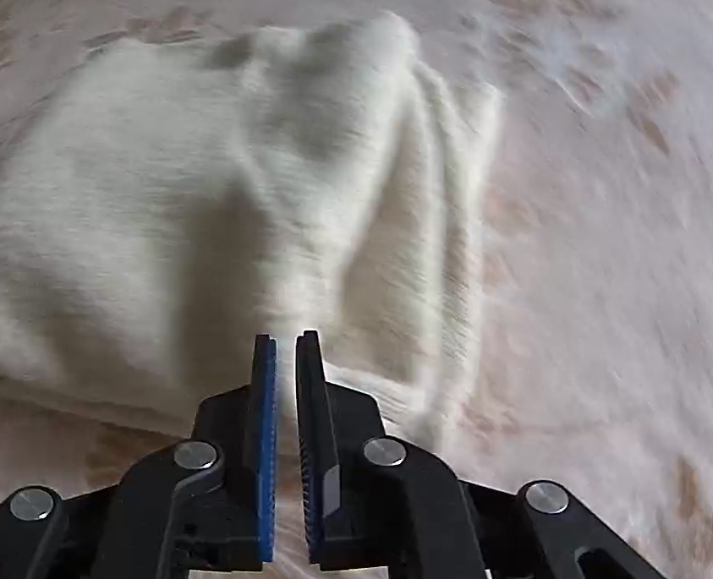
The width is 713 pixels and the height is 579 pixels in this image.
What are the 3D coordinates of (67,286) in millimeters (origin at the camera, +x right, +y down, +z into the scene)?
(-113, 1, 185)

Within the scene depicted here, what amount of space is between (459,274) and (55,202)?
177 millimetres

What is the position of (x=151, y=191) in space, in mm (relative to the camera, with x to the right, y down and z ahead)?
(-85, -40, 203)

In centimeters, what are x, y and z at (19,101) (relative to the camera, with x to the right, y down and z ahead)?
(-32.5, -17.7, 40.9)

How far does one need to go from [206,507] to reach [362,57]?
0.212 meters

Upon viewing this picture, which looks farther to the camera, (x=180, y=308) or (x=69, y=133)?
(x=69, y=133)

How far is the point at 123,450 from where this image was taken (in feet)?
0.770

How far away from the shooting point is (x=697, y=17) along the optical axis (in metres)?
0.315

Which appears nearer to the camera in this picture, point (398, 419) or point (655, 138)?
point (398, 419)

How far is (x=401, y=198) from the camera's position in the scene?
0.214m

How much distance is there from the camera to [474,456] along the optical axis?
0.652 ft

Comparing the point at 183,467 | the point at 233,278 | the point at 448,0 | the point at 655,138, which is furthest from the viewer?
the point at 448,0

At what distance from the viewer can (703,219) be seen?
0.232 metres

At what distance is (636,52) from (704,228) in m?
0.154

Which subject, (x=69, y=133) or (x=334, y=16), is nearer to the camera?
(x=69, y=133)

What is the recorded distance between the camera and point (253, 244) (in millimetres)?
179

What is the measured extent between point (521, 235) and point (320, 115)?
0.363 ft

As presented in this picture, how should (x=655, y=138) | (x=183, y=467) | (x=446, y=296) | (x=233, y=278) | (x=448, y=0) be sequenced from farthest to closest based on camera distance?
(x=448, y=0), (x=655, y=138), (x=446, y=296), (x=233, y=278), (x=183, y=467)

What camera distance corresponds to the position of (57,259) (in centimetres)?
18.7

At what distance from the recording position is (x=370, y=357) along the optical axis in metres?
0.196

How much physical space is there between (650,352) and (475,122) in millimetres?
152

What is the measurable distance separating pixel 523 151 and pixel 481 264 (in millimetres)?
75

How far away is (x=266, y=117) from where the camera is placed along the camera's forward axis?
22.0cm
